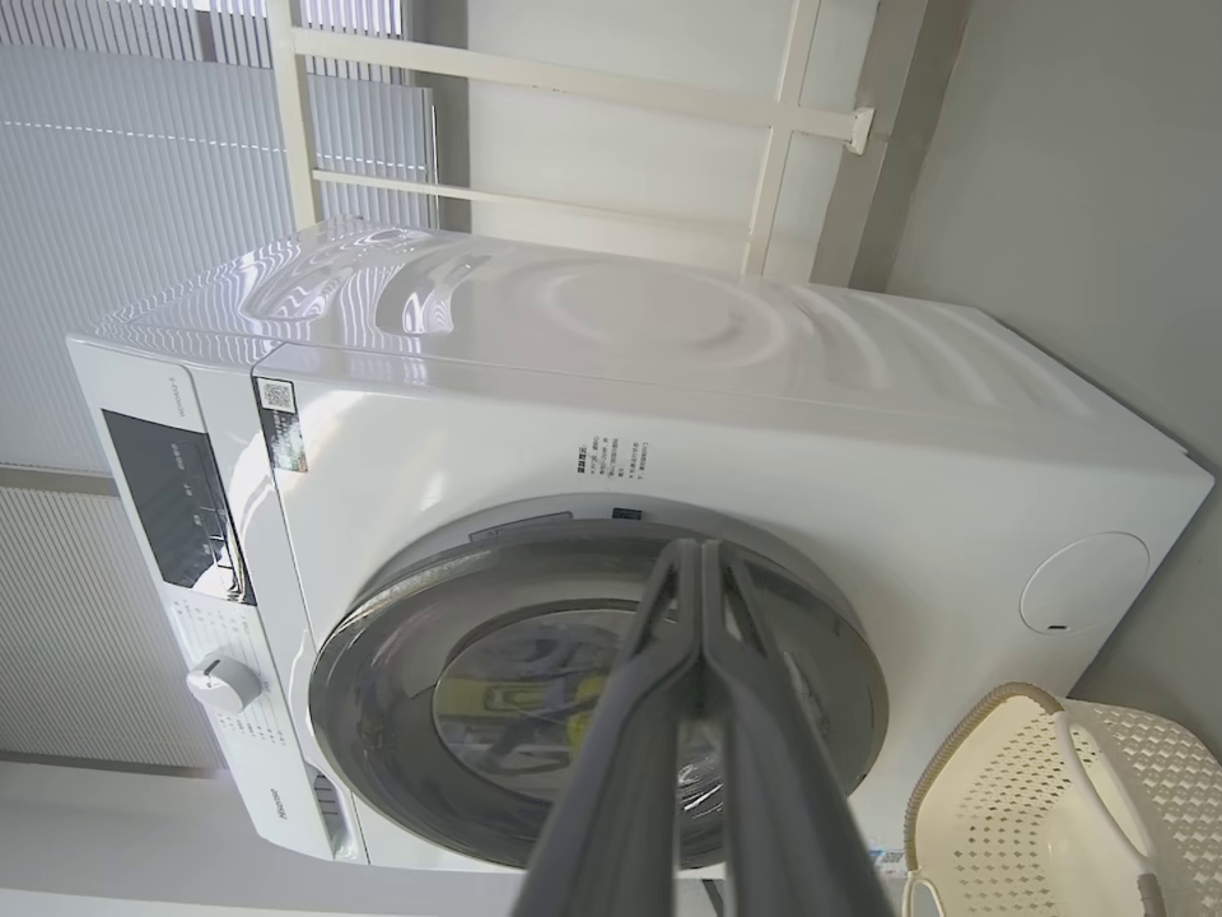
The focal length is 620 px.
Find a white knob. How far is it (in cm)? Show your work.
Pixel: (225, 683)
Endpoints: (202, 661), (247, 706)
Span in the image = √((247 - 202)² + (706 - 661)²) = 64 px
Physical span ≈ 5.1 cm
Distance = focal length · physical span / span in the image = 620 · 5.1 / 64 = 49.4 cm
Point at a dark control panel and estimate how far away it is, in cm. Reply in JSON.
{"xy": [172, 504], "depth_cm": 41.0}
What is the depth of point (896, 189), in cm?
95.3
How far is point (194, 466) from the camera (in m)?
0.391
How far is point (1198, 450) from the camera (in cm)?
46.7
